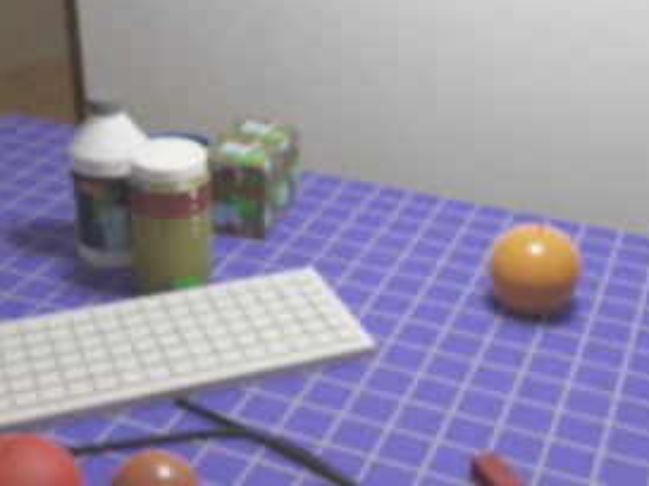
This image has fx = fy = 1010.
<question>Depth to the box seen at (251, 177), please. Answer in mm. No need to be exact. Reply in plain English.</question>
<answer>The box seen at (251, 177) is at a depth of 930 mm.</answer>
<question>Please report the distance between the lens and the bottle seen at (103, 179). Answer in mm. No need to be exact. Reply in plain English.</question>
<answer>The bottle seen at (103, 179) appears at a camera distance of 867 mm.</answer>
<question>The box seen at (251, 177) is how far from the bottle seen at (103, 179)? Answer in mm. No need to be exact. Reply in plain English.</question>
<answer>The bottle seen at (103, 179) and the box seen at (251, 177) sit about 138 mm from each other.</answer>
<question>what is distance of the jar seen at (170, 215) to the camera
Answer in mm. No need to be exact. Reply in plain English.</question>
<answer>The camera sees the jar seen at (170, 215) at a depth of 819 mm.</answer>
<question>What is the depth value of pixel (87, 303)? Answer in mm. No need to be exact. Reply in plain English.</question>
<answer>Measured from the camera, pixel (87, 303) is 850 mm away.</answer>
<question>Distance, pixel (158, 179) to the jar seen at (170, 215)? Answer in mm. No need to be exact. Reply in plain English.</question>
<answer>Measured in 3D, the distance from pixel (158, 179) to the jar seen at (170, 215) is 32 mm.</answer>
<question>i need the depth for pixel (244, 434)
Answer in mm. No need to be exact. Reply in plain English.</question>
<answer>The distance between the lens and pixel (244, 434) is 694 mm.</answer>
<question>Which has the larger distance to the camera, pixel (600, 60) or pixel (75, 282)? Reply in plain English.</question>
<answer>From the camera's viewpoint, the farther of pixel (600, 60) and pixel (75, 282) is pixel (600, 60).</answer>
